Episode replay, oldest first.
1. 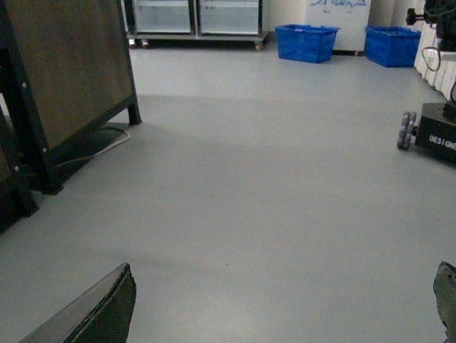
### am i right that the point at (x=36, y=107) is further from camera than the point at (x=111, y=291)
yes

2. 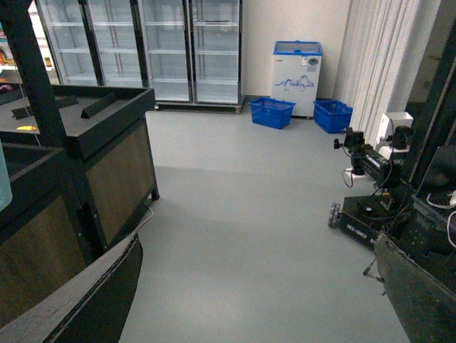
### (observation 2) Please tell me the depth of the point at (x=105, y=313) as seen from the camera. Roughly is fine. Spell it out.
three inches

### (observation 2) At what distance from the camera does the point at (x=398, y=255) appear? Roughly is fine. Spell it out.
three inches

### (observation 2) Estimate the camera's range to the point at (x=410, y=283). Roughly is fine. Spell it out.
three inches

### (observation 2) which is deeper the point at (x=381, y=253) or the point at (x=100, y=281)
the point at (x=381, y=253)

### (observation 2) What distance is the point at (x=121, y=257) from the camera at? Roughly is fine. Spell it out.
three inches

